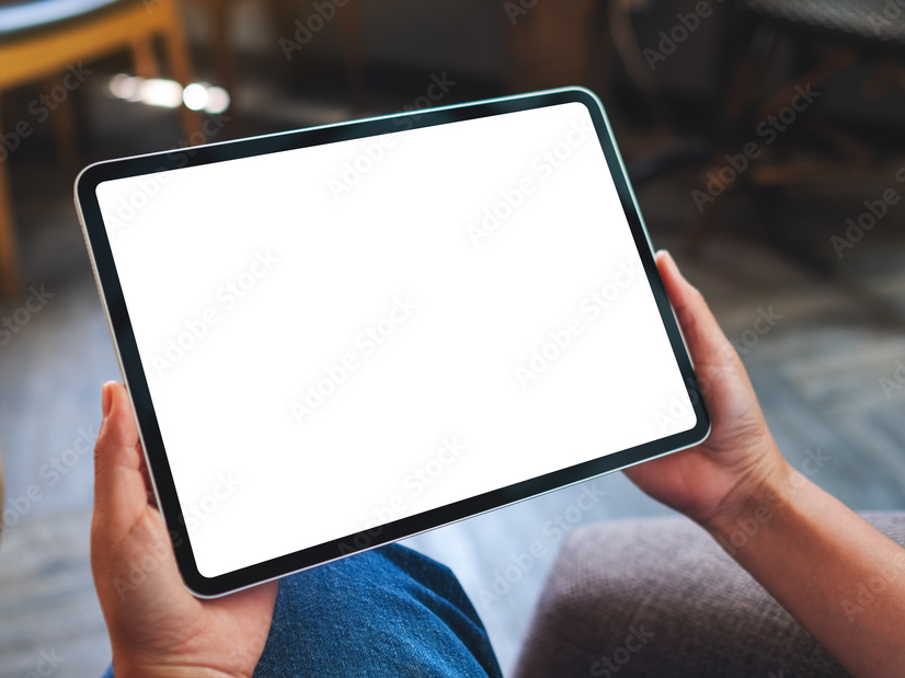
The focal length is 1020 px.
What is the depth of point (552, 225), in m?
0.502
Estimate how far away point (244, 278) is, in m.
0.449
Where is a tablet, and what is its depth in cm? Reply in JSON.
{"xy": [381, 329], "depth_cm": 46.4}
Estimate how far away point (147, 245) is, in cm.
43.9
